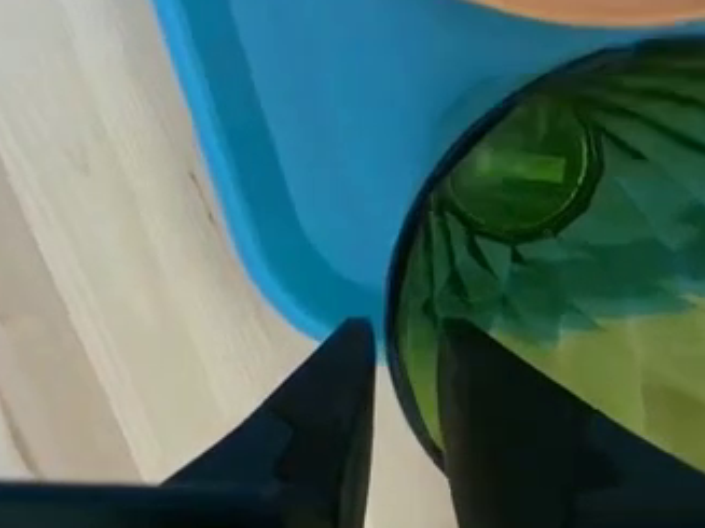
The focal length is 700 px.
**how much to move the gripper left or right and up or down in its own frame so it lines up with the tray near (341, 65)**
0.8 centimeters to the left and 2.3 centimeters up

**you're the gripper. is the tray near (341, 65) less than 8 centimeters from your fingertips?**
no

